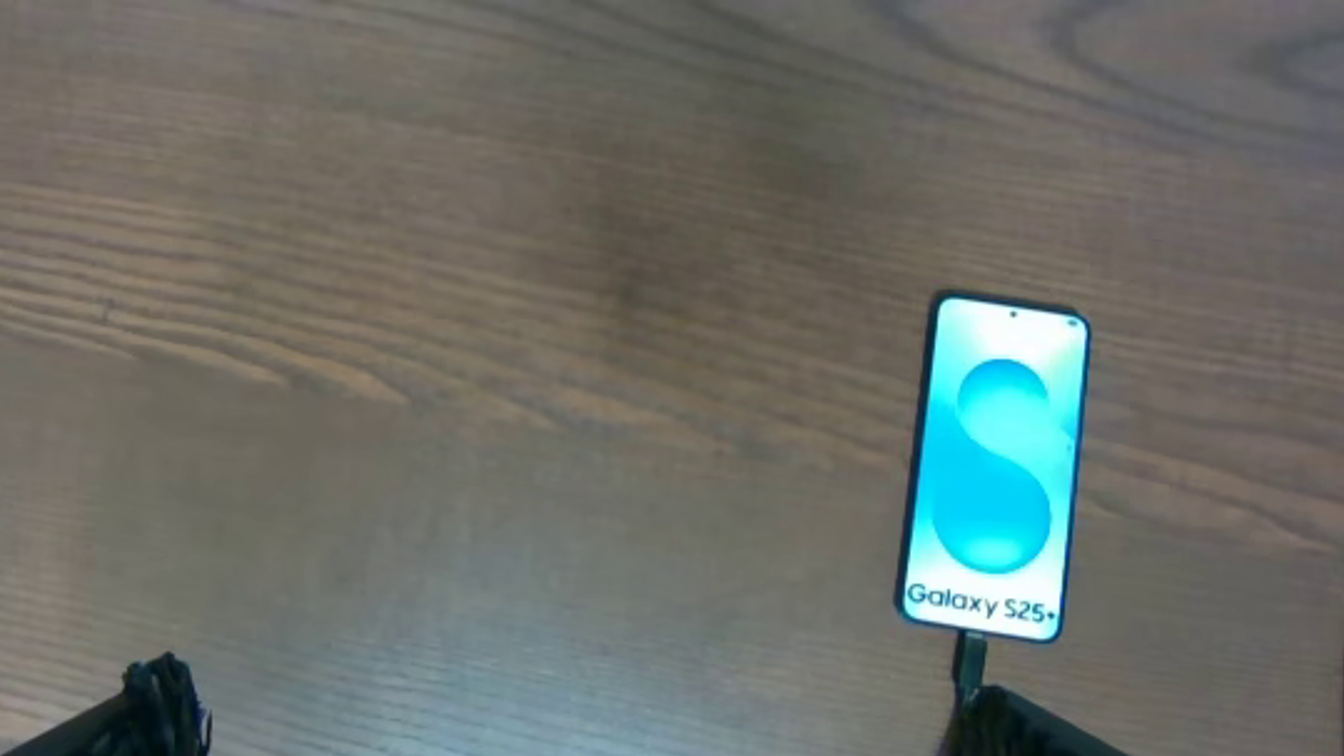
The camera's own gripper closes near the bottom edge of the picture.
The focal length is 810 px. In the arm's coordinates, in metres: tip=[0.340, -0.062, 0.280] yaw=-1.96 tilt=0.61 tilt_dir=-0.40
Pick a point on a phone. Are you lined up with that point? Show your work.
Phone: pixel (1001, 415)
Where the gripper would land if it went straight down: (566, 613)
Error right in the picture ≈ 0.203 m
Error up in the picture ≈ 0.094 m
Picture right, in the arm's axes = (cos(yaw), sin(yaw)) = (cos(-1.96), sin(-1.96)) = (-0.379, -0.925)
Picture up, in the arm's axes = (-sin(yaw), cos(yaw)) = (0.925, -0.379)
Move = error right · picture right + error up · picture up = 0.203 · (-0.379, -0.925) + 0.094 · (0.925, -0.379) = (0.010, -0.223) m
New position = tip + move = (0.340, -0.062) + (0.010, -0.223) = (0.350, -0.285) m
Length of the move = √(0.010² + (-0.223)²) = 0.223 m
Lined up (within 0.02 m)? 0.223 ≥ 0.02, so no
